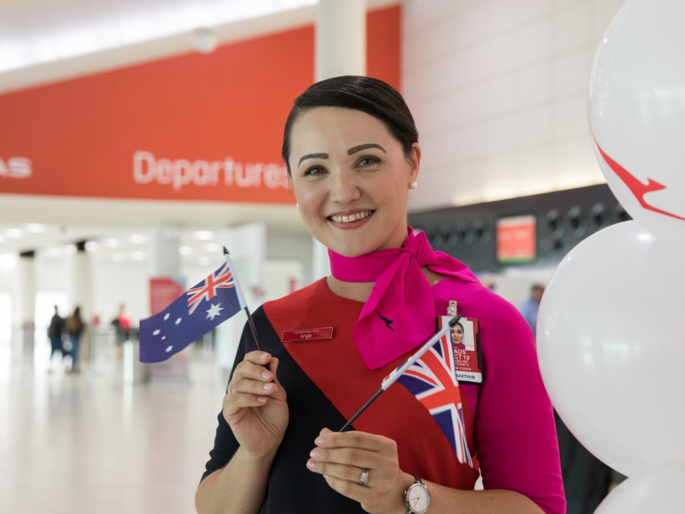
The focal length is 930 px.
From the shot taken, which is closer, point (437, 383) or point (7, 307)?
point (437, 383)

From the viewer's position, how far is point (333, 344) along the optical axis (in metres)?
1.41

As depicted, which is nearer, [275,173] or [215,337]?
[275,173]

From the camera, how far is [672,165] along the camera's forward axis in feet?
3.91

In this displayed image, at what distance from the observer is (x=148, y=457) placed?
8.17 metres

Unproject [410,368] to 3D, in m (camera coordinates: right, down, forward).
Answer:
(0.10, 0.16, 1.31)

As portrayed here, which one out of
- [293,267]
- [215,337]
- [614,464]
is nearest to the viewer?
[614,464]

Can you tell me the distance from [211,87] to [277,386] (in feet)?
39.3

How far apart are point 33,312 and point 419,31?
17.5 m

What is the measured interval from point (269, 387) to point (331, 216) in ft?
0.98

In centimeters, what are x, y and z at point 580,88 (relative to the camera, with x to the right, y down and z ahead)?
(273, -193, 1055)

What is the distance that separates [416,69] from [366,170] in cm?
1273

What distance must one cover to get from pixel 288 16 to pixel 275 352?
12.0 metres

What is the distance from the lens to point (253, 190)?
13.0 meters

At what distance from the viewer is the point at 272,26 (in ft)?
42.7

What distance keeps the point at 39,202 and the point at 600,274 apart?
12268 millimetres

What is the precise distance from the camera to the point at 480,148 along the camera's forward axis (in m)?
12.4

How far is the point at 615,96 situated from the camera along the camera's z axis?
4.10 feet

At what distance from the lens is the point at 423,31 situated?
44.5ft

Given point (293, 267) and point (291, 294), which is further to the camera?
point (293, 267)

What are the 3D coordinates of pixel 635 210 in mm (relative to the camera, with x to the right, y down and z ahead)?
(409, -65, 1282)

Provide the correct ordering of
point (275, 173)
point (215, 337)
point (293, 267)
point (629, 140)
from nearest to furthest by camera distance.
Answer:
point (629, 140) → point (275, 173) → point (215, 337) → point (293, 267)

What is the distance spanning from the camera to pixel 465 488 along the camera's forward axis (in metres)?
1.38
